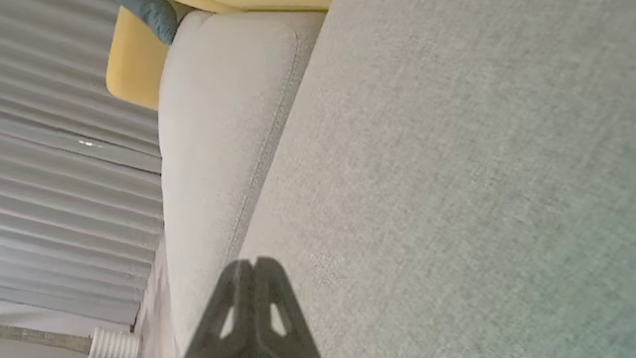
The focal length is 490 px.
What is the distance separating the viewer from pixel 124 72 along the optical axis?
263.2cm

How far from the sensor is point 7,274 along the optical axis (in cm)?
365.7

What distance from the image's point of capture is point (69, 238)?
3.723 meters

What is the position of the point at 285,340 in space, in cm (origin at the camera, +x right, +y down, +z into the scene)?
(-0.5, 2.7, 7.8)

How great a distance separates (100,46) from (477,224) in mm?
3737

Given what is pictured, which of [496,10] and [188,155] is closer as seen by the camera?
[496,10]

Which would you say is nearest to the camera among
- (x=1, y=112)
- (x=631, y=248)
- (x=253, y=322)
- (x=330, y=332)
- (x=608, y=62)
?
(x=253, y=322)

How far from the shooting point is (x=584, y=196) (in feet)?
0.477

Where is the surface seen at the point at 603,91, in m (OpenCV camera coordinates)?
(0.079, -0.024, 0.150)

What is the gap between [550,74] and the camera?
168mm

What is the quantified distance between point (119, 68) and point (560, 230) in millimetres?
2795

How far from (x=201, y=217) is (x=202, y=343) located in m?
0.657

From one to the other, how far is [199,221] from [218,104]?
0.706 ft

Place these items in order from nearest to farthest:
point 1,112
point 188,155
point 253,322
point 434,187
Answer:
point 253,322
point 434,187
point 188,155
point 1,112

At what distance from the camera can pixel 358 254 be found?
229 millimetres

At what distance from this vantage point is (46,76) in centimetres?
334.8

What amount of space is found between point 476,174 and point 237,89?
0.597 metres

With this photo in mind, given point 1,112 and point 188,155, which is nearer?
point 188,155

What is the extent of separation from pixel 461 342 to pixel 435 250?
0.036m

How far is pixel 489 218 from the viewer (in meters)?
0.170

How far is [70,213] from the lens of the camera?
366.3 cm

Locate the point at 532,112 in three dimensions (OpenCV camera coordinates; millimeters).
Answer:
(68, -21, 169)

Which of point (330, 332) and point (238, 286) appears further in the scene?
point (330, 332)
